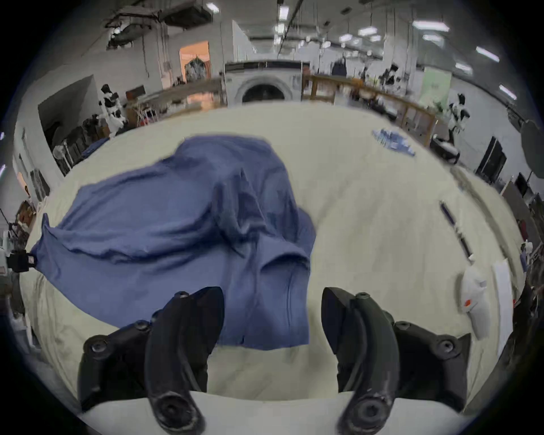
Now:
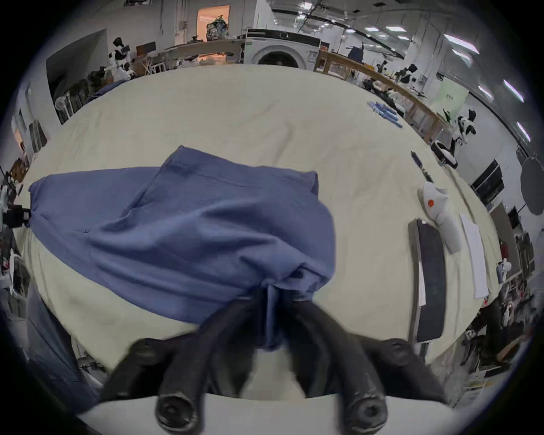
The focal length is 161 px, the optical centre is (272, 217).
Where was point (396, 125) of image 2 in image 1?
[409, 154]
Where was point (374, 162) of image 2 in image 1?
[404, 269]
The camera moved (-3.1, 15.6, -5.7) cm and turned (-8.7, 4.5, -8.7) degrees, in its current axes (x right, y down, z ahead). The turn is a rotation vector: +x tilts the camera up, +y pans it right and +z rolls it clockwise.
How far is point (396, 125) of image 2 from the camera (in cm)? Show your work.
Same point in image 1: (409, 154)
Lens distortion: too large to triangulate
Depth ~ 41.3 cm
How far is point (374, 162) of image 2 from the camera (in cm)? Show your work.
Same point in image 1: (404, 269)
Lens distortion: too large to triangulate
Depth ~ 22.5 cm
